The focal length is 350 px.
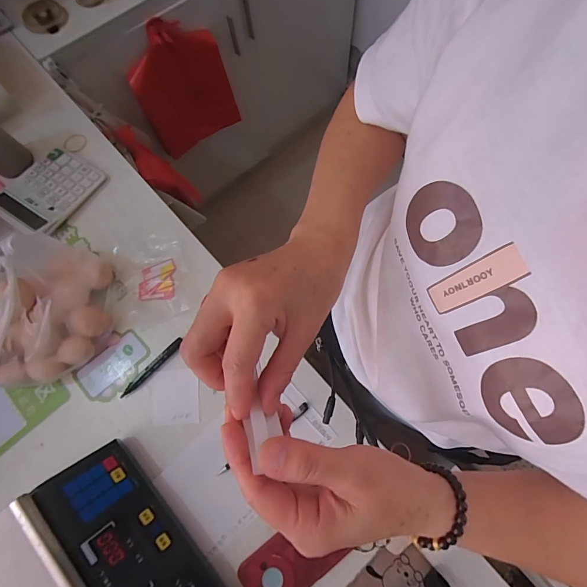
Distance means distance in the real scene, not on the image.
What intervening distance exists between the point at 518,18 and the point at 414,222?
0.105m

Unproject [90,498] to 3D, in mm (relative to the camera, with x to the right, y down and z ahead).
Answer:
(-252, 256, 477)

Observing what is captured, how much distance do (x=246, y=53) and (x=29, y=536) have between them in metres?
1.142

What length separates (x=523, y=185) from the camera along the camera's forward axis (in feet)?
0.535

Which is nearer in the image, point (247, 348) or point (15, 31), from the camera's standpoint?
point (247, 348)

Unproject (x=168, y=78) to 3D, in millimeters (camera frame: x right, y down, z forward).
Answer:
(-306, -536, 896)

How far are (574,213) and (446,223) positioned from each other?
0.060m

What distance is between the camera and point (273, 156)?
1.509 meters

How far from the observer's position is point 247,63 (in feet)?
3.425

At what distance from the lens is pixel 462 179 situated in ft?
0.601

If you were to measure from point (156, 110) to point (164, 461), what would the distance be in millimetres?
842

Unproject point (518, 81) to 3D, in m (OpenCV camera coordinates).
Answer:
(0.106, -0.100, 0.155)

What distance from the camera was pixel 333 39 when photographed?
124.0 cm

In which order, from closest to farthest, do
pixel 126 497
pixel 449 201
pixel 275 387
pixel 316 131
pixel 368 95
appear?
1. pixel 449 201
2. pixel 275 387
3. pixel 368 95
4. pixel 126 497
5. pixel 316 131

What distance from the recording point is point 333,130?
312 mm

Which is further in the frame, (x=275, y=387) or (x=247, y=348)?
(x=275, y=387)

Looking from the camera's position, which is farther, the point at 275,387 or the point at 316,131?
the point at 316,131

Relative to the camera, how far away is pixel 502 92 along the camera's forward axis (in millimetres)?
161

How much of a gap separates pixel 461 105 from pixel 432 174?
3.6cm

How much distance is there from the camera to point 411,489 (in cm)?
20.3

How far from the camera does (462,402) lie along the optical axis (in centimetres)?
21.5

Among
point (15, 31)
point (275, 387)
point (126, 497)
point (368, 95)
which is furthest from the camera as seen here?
point (15, 31)

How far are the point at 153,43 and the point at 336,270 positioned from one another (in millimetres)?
868
